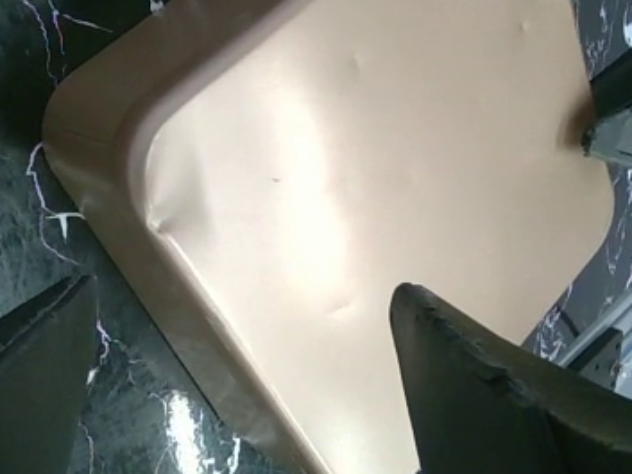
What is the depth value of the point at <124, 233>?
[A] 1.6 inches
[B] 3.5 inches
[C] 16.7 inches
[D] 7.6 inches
D
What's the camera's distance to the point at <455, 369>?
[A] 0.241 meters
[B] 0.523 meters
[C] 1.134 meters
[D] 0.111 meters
D
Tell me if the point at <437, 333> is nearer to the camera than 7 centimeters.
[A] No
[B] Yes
A
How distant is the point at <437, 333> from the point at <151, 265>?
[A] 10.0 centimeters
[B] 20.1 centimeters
A
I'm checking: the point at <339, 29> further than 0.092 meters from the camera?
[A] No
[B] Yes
B
